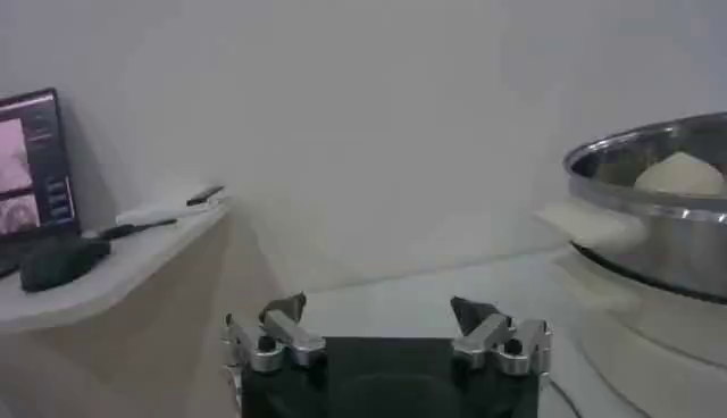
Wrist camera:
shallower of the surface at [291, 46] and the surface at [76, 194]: surface at [291, 46]
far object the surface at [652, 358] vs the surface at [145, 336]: surface at [145, 336]
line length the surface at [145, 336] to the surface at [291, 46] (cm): 66.3
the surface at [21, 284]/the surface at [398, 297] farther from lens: surface at [398, 297]
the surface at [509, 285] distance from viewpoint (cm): 58.4
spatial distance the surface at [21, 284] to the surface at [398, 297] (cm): 50.0
